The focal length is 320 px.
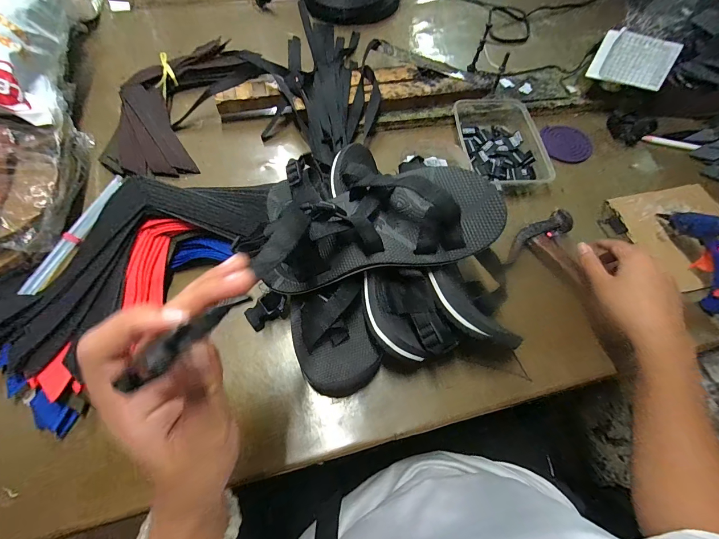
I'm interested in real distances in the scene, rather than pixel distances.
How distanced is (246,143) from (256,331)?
30.5 centimetres

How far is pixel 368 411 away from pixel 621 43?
650 mm

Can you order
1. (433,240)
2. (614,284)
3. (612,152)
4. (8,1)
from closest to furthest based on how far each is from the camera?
(433,240) → (614,284) → (8,1) → (612,152)

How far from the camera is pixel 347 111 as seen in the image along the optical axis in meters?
0.491

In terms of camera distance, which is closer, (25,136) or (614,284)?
(614,284)

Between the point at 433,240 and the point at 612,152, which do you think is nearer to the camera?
the point at 433,240

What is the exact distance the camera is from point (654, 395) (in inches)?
12.36

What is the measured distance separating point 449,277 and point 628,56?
505 millimetres

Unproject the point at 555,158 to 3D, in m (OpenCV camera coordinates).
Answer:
(0.324, -0.184, 0.532)

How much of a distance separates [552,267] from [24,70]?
0.697 m

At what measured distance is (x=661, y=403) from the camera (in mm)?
310

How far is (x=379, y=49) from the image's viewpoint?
54.2cm

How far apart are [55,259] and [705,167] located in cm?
96.1

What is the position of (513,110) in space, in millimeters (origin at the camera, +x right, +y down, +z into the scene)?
(250, -258, 522)

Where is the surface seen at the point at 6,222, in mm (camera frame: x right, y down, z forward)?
(-390, -52, 356)

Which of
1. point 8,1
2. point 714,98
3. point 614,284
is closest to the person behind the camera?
point 614,284

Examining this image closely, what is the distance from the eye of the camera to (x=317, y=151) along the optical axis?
478 mm

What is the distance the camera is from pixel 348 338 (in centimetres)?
33.8

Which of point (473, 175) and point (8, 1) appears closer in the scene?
point (473, 175)

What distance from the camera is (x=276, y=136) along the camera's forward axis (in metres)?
0.513

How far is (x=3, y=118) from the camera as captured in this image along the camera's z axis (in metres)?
0.386

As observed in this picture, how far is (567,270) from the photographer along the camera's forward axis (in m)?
0.404

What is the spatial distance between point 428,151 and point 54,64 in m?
0.540
